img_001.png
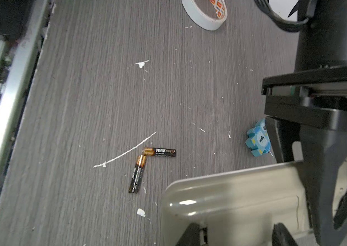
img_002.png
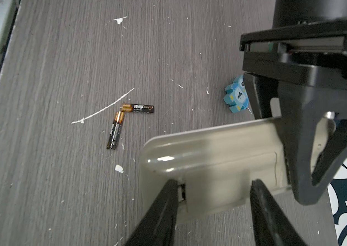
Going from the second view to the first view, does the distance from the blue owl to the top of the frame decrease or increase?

Increase.

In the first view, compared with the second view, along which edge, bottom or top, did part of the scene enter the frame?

Top.

